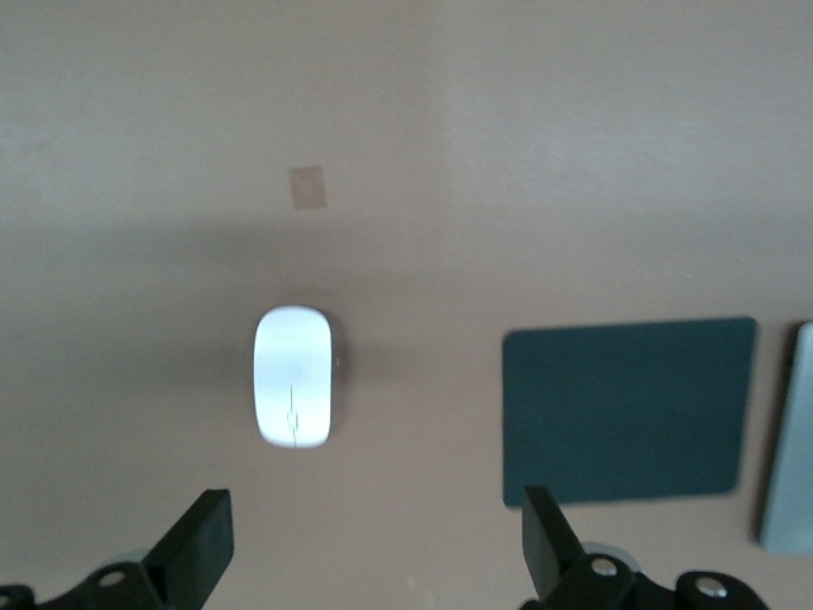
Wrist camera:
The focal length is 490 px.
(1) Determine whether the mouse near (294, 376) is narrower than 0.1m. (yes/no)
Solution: Yes
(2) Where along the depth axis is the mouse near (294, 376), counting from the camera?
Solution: The mouse near (294, 376) sits about 15.0in away.
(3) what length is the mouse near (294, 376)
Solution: My estimate is 4.5in.
